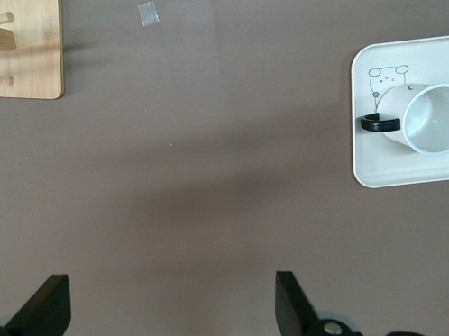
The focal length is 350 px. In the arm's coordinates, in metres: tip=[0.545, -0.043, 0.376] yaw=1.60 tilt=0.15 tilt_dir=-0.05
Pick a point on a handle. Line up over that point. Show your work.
Handle: pixel (371, 122)
Spot straight below the gripper: (192, 131)
Gap right in the image ≈ 0.244 m
Gap up in the image ≈ 0.019 m
Image right, in the arm's axes = (cos(yaw), sin(yaw)) = (cos(1.60), sin(1.60)) = (-0.029, 1.000)
Image up, in the arm's axes = (-sin(yaw), cos(yaw)) = (-1.000, -0.029)
Move = gap right * image right + gap up * image up = 0.244 * (-0.029, 1.000) + 0.019 * (-1.000, -0.029) = (-0.026, 0.243) m
Goal = tip + move = (0.545, -0.043) + (-0.026, 0.243) = (0.519, 0.200) m
Length of the move = sqrt((-0.026)^2 + 0.243^2) = 0.244 m
Lined up before the move (within 0.02 m)? 0.244 >= 0.02, so no
